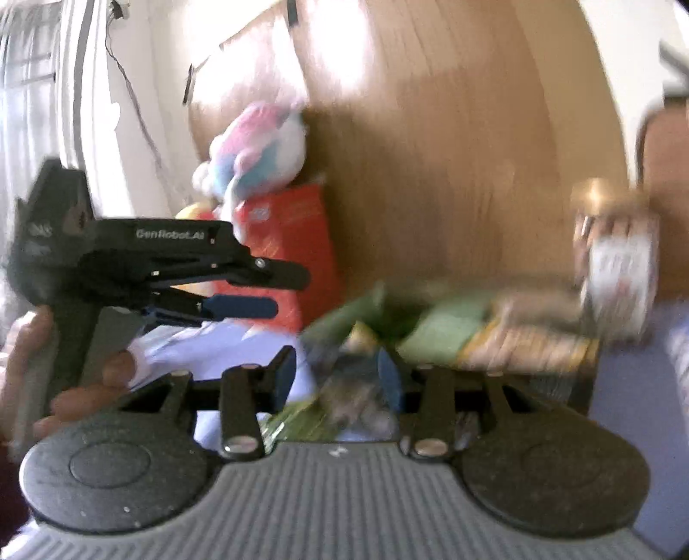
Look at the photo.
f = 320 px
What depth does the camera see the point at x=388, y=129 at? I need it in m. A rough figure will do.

0.39 metres

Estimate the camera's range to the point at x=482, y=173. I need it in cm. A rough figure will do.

34 centimetres

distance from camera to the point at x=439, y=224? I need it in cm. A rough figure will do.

40 centimetres

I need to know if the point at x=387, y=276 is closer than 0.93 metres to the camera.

yep

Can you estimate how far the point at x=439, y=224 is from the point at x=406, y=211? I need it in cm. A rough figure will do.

5 centimetres

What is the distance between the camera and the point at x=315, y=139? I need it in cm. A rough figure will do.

46 centimetres

